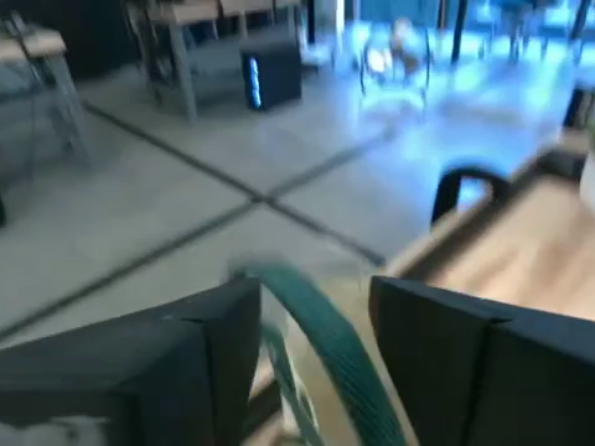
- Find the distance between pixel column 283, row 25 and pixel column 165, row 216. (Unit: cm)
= 235.5
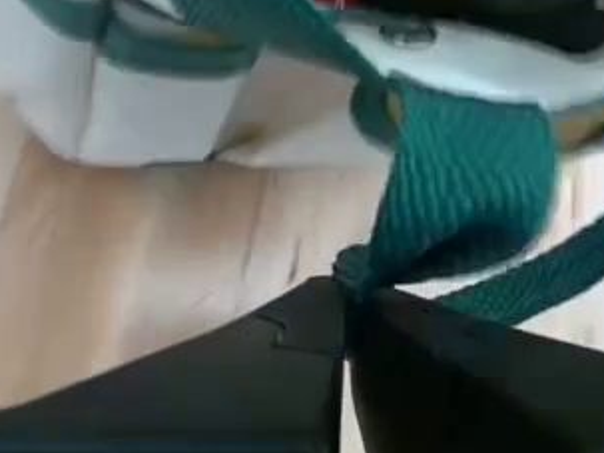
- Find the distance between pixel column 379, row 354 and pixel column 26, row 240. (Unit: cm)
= 13.9
